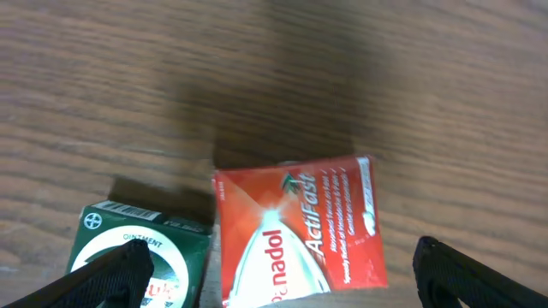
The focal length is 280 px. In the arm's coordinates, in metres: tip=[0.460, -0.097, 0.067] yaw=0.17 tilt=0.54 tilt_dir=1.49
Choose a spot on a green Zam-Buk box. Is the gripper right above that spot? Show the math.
Green Zam-Buk box: at (115, 222)
Spot straight below the gripper: (261, 230)
Gap right in the image ~ -0.071 m
Gap up in the image ~ 0.003 m
Image right, in the arm's axes = (cos(yaw), sin(yaw)) = (cos(0.17), sin(0.17)) = (0.986, 0.169)
Image up, in the arm's axes = (-sin(yaw), cos(yaw)) = (-0.169, 0.986)
Move = gap right * image right + gap up * image up = -0.071 * (0.986, 0.169) + 0.003 * (-0.169, 0.986) = (-0.071, -0.009) m
New position = tip + move = (0.460, -0.097) + (-0.071, -0.009) = (0.389, -0.106) m
Distance to move = sqrt((-0.071)**2 + (-0.009)**2) = 0.072 m
Lined up (within 0.02 m)? 0.072 >= 0.02, so no
